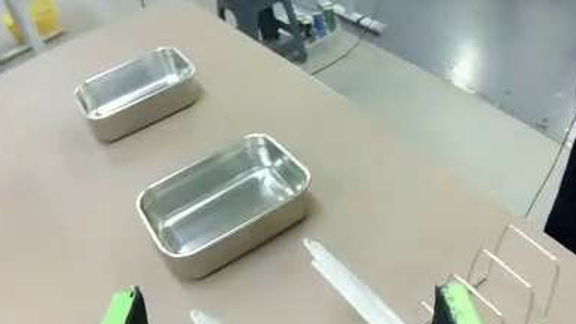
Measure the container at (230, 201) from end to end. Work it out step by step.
Actual size ~ 19.3 cm
Endpoints: (155, 242), (303, 166)
Apparent size = sqrt((303 - 155)**2 + (242 - 166)**2) = 166 px
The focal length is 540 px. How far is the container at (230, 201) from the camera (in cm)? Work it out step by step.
Depth = focal length * actual size / apparent size = 540 * 19.3 / 166 = 62.8 cm
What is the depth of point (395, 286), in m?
0.523
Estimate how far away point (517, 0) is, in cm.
268.5
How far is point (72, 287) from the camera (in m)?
0.598
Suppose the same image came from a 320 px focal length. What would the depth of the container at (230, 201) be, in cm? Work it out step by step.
Depth = focal length * actual size / apparent size = 320 * 19.3 / 166 = 37.2 cm
